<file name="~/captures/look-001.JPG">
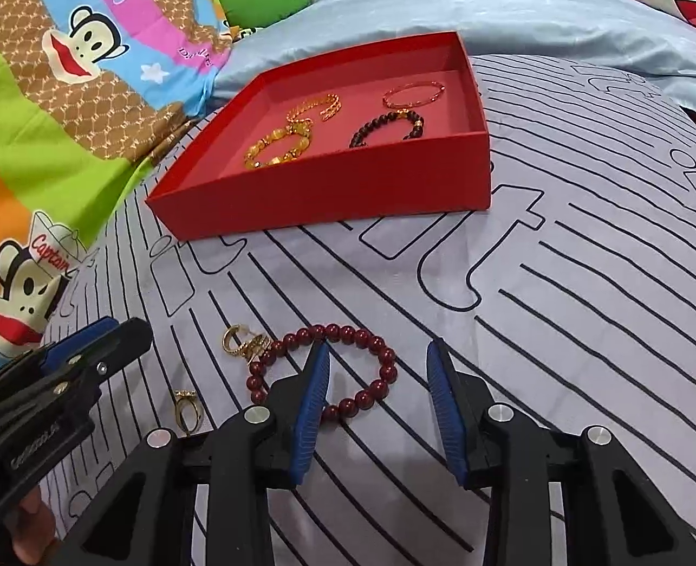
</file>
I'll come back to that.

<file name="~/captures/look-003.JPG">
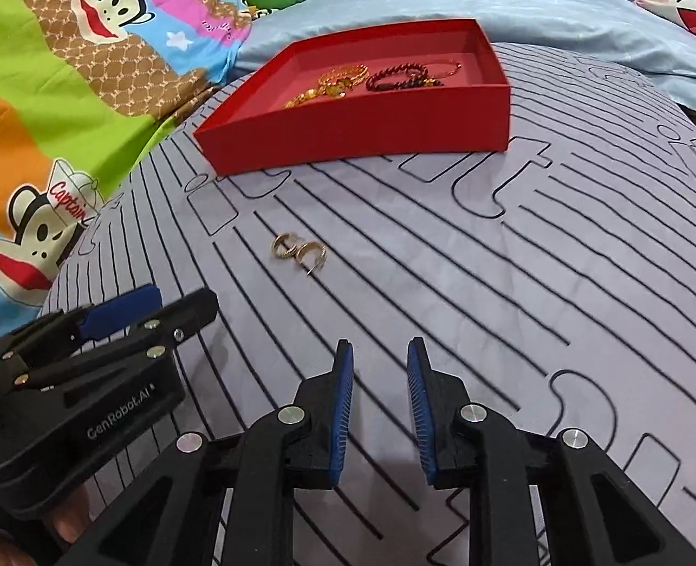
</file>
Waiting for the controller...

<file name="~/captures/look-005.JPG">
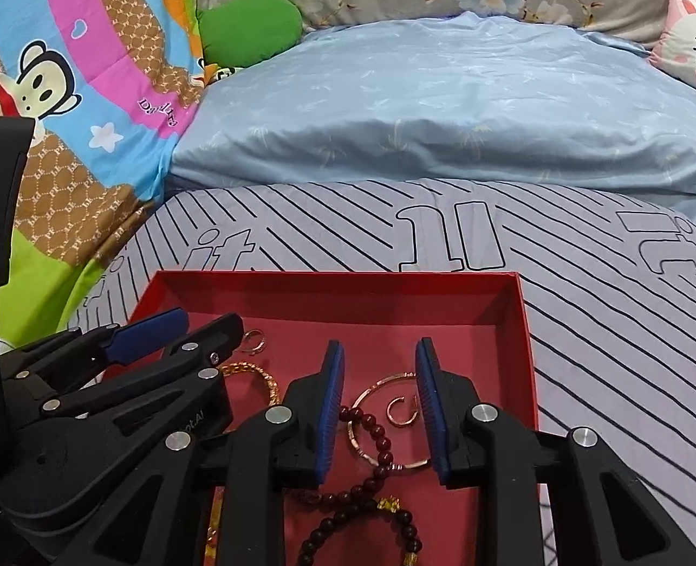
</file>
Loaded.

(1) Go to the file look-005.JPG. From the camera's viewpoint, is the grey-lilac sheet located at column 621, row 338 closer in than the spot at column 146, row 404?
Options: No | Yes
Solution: No
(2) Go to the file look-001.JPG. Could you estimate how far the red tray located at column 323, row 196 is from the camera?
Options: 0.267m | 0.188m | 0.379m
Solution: 0.188m
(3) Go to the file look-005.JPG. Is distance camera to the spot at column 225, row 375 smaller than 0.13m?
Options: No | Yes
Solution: No
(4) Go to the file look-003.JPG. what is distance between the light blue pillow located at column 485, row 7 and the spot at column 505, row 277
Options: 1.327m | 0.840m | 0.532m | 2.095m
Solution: 0.532m
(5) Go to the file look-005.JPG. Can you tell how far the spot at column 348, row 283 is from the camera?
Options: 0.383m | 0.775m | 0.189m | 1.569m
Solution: 0.189m
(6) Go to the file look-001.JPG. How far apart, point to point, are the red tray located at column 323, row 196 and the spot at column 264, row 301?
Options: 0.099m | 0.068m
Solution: 0.068m
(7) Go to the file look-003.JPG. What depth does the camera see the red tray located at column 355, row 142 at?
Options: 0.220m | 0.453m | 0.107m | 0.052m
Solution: 0.220m
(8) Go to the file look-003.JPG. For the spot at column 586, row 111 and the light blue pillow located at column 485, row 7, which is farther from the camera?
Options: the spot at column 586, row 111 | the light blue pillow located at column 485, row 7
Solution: the light blue pillow located at column 485, row 7
